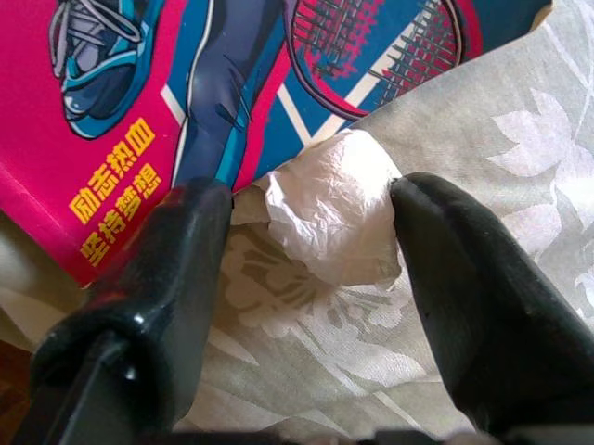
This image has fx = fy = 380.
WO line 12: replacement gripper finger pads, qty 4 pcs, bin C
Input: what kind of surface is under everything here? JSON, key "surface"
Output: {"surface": "light fabric with a leaf or floral pattern"}
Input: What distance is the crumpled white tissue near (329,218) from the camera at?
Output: The depth is 0.096 m.
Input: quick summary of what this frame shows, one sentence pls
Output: Two dark gripper fingers are on either side of a crumpled white tissue, next to a pink and blue printed item with Chinese text and sports artwork.
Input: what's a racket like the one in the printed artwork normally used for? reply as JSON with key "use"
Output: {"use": "hitting a ball or shuttlecock in sports"}
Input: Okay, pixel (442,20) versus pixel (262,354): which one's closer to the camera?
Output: Pixel (442,20) sits closer.
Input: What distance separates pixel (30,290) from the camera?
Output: Roughly 0.090 m from the viewpoint.
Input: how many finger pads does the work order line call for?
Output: The work order calls for 4 pcs.
